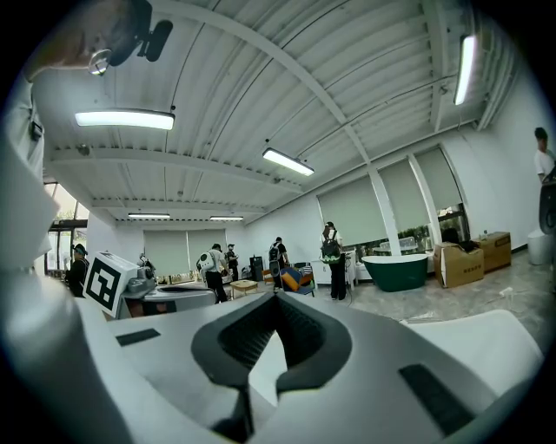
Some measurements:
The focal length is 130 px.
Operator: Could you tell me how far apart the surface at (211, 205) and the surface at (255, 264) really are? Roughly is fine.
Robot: approx. 2.6 meters
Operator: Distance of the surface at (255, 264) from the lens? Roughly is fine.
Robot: approx. 4.7 meters
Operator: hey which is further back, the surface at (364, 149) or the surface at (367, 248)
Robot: the surface at (367, 248)
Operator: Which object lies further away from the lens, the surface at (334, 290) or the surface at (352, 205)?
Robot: the surface at (352, 205)
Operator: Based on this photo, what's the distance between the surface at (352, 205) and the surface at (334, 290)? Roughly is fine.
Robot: approx. 2.0 meters
